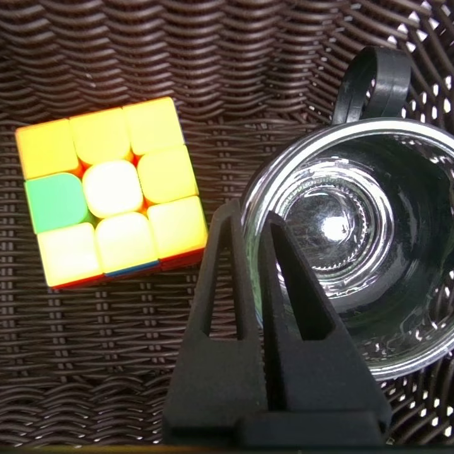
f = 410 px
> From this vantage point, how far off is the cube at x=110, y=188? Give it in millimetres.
137 mm
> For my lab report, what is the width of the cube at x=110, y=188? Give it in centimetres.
1.8 cm
